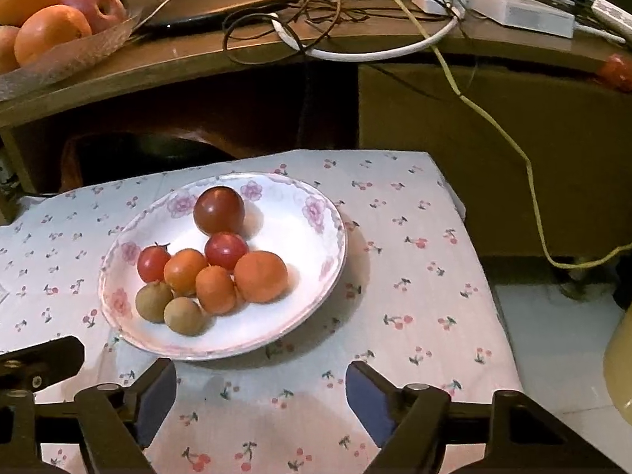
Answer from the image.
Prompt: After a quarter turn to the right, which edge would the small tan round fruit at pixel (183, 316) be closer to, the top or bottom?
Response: top

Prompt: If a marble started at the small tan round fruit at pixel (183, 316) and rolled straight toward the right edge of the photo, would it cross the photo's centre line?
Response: yes

